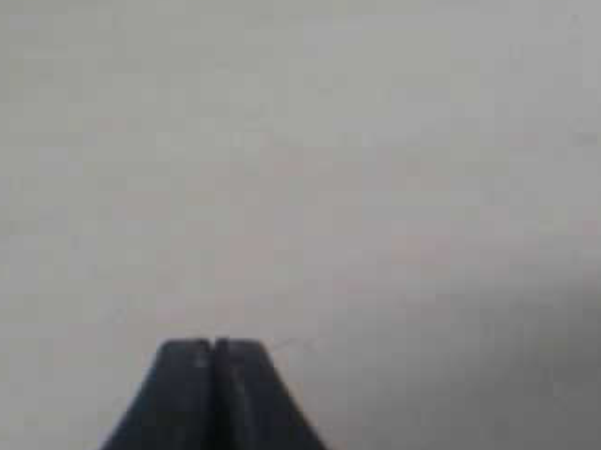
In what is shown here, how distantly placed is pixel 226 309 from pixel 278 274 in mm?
30

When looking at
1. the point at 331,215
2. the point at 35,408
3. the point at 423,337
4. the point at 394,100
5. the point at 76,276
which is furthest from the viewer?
the point at 394,100

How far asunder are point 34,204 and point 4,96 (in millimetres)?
113

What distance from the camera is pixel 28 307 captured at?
38.0 centimetres

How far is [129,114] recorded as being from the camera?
49.7 centimetres

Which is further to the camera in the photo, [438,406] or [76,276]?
[76,276]

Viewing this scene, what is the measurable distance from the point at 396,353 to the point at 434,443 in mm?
42

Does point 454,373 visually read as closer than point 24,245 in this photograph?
Yes

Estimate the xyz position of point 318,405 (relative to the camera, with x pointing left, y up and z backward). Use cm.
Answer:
(-0.6, -6.6, -34.0)

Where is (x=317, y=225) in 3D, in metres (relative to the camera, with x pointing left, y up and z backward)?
(-0.007, 0.000, -0.420)

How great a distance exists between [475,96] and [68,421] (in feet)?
0.934

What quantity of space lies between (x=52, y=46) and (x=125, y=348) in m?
0.272

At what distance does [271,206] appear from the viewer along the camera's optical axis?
431 millimetres

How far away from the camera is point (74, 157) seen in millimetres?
465

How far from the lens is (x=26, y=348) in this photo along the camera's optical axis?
1.189 feet

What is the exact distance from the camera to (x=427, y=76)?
520 millimetres

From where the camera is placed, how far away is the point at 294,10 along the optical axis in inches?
23.31

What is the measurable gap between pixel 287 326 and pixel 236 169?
111 millimetres

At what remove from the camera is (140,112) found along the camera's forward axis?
0.499m

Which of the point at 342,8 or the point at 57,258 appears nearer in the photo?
the point at 57,258

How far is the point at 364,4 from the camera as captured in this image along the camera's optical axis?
1.955ft

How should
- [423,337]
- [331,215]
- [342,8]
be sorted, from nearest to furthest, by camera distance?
1. [423,337]
2. [331,215]
3. [342,8]

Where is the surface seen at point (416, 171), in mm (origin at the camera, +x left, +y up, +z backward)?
(-56, 26, -450)
